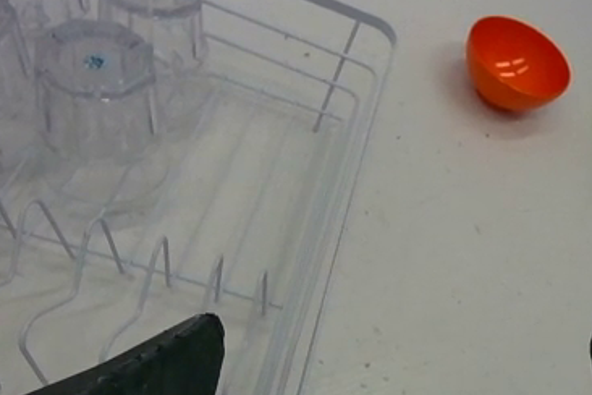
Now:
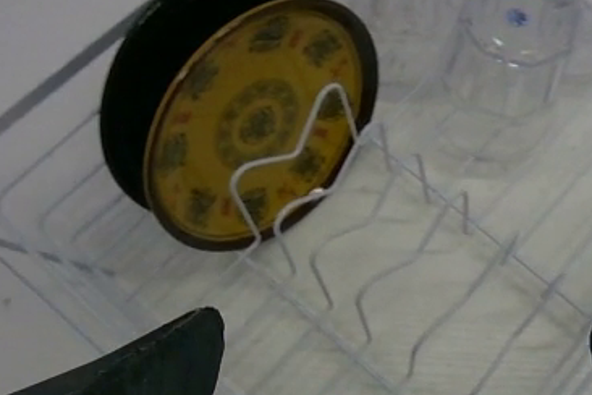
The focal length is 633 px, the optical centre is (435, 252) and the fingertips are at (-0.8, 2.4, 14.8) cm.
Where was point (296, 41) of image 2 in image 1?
out of view
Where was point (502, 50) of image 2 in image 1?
[90, 88]
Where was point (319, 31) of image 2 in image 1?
out of view
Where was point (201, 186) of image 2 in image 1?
out of view
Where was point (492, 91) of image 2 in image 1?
[97, 131]
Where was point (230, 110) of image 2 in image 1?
out of view
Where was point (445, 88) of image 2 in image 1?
[52, 149]
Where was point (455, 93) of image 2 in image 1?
[63, 150]
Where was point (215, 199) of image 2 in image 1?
out of view
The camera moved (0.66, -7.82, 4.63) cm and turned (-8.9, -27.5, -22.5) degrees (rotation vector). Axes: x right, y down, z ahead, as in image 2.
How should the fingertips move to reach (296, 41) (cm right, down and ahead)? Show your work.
Same point in image 1: out of view, so can't triangulate
Estimated depth ≈ 31.5 cm
Right of the camera = (x - centre x) × depth / focal length = (296 - 435) × 31.5 / 633 = -6.9 cm
Down from the camera = (y - centre y) × depth / focal length = (41 - 252) × 31.5 / 633 = -10.5 cm
Offset = (right, down, depth) - fingertips = (-6.9, -10.5, 31.5) - (-0.8, 2.4, 14.8) = (-6.1, -12.9, 16.7) cm
If I closed now, would that point be between the fingertips? no
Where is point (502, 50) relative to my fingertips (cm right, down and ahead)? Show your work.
Same point in image 1: (90, 88)
Lens distortion: small
Without the rotation = (90, 88) rotated by (8.9, 27.5, 22.5) degrees = (507, -57)
Disparity in y = -57 - 50 = -107 px
Pixels from centre = -57 - 252 = -309 px
Depth = (focal length × move down - pixels from centre × move ahead) / disparity = (633 × (-7.82) - (-309) × 4.63) / (-107) = (-4950.06 - (-1430.67)) / (-107) = -3519.39 / (-107) = 32.9 cm
Right of the camera = (x - centre x) × depth / focal length = (502 - 435) × 32.9 / 633 = 3.5 cm
Down from the camera = (y - centre y) × depth / focal length = (50 - 252) × 32.9 / 633 = -10.5 cm
Offset = (right, down, depth) - fingertips = (3.5, -10.5, 32.9) - (-0.8, 2.4, 14.8) = (4.3, -12.9, 18.1) cm
If I closed now, would that point be between the fingertips? no
